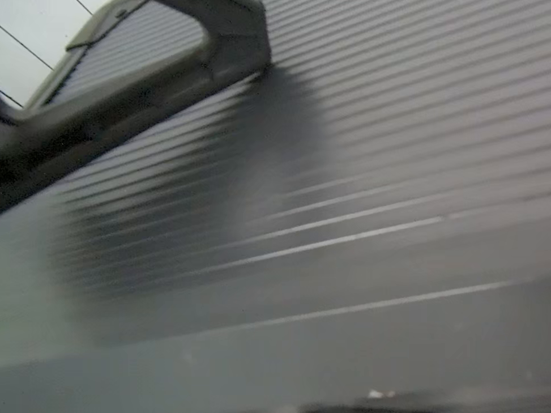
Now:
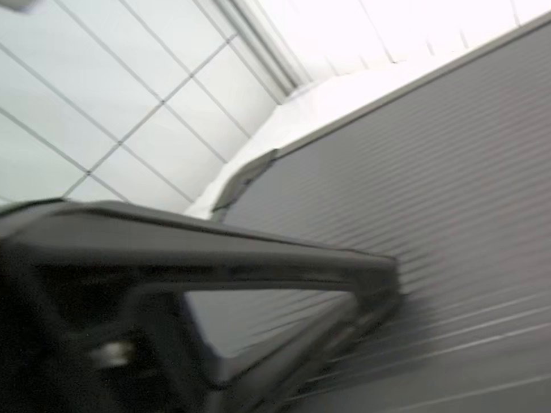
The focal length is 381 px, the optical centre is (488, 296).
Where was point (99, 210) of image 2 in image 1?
out of view
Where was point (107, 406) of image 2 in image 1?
moved
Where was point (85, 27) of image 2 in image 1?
out of view
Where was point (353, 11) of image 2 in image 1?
out of view
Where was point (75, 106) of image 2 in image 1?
out of view
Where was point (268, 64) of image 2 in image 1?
out of view
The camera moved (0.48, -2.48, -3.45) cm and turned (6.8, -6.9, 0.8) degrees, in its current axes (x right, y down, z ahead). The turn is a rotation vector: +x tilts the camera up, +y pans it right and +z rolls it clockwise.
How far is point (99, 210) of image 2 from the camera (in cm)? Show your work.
In image 1: out of view, so can't triangulate
Estimated depth ≈ 8.7 cm
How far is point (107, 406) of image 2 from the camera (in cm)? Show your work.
In image 1: it moved, so can't triangulate
Estimated depth ≈ 8.3 cm
